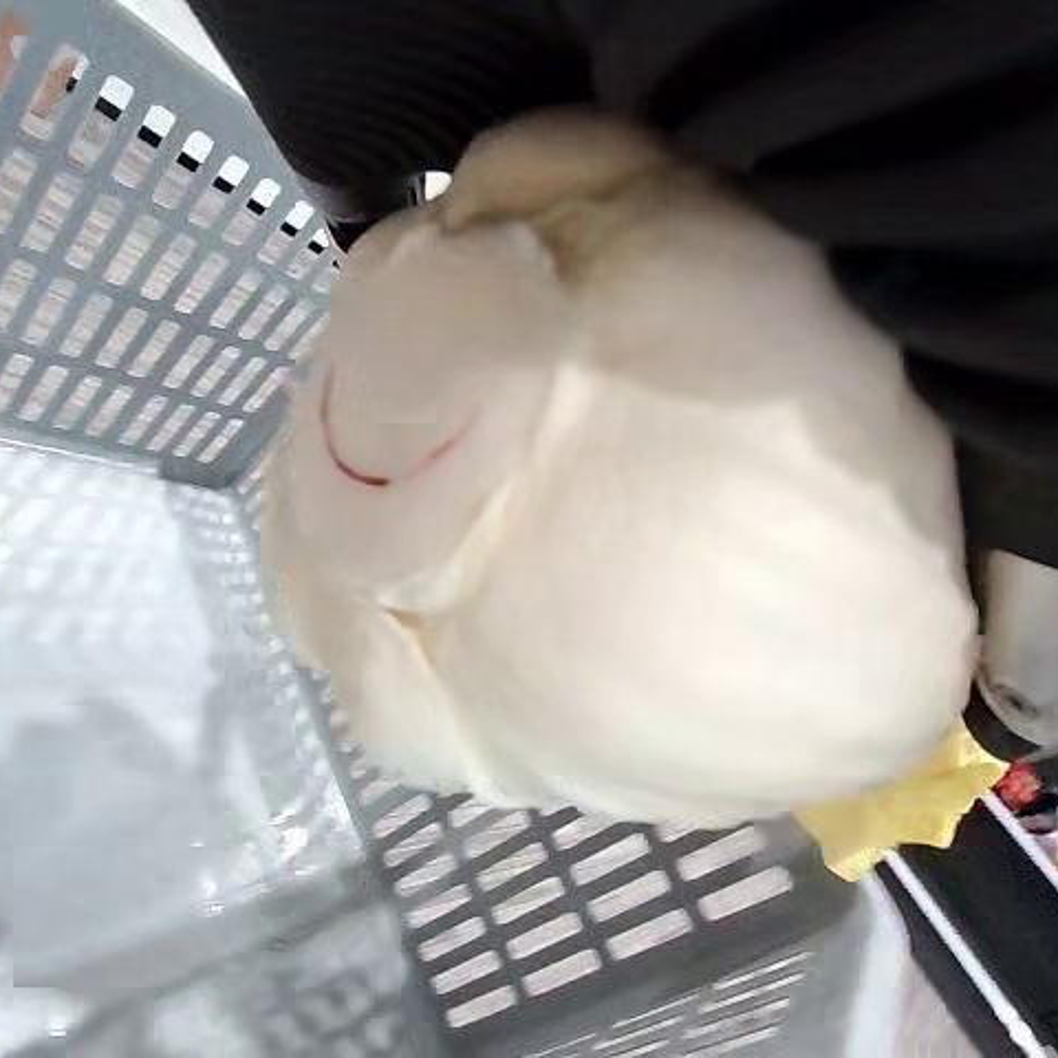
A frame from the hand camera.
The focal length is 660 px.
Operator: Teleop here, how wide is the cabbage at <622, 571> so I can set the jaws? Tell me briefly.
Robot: Best guess: 81 millimeters.
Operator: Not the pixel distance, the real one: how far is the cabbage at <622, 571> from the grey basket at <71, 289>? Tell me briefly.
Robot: Around 272 millimeters, point to point.
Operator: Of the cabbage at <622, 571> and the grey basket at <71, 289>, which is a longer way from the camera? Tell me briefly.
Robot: The grey basket.
